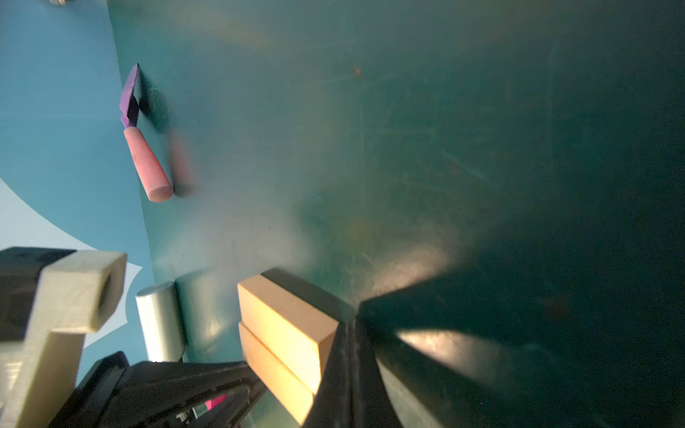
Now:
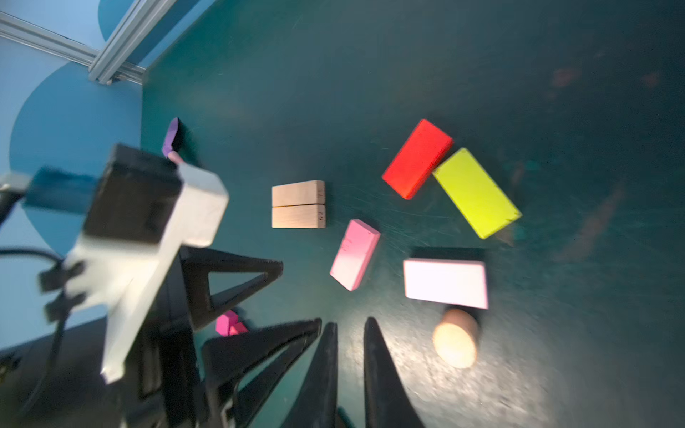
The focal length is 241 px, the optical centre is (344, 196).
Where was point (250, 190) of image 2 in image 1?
[219, 236]
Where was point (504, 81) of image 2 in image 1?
out of view
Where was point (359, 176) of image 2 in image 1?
[448, 409]
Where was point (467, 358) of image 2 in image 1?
out of view
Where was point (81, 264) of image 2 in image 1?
out of view
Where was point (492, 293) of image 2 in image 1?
out of view
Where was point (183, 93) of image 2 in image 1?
[135, 20]
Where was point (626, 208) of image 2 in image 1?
out of view
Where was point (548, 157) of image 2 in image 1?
out of view
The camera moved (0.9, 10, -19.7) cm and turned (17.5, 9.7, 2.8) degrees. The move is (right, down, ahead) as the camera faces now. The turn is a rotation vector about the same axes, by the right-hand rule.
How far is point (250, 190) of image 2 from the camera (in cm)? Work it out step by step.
Match in image 1: (219, 236)
Lens distortion: small
With the camera's turn undone = (219, 236) rotated by (-17.5, -9.7, -2.8) degrees = (146, 338)
Shift in y = 338 - 190 = 148 px
Pixels from centre = 338 - 196 = 142 px
Depth = (focal length * move down - pixels from centre * move ahead) / shift = (241 * 10 - 142 * (-19.7)) / 148 = (2410 - (-2797.4)) / 148 = 5207.4 / 148 = 35.2 cm
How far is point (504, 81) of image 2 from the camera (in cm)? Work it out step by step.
Match in image 1: out of view, so can't triangulate
Estimated depth: about 18.5 cm
